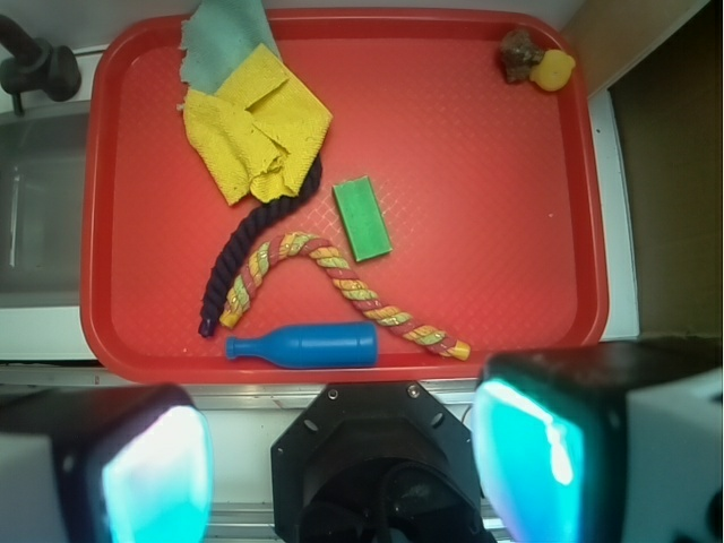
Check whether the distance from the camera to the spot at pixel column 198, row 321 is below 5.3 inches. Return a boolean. False
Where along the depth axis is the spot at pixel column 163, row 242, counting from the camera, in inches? 11.7
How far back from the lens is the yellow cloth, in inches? 11.0
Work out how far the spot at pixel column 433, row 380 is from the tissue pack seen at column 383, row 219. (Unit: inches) Not visible
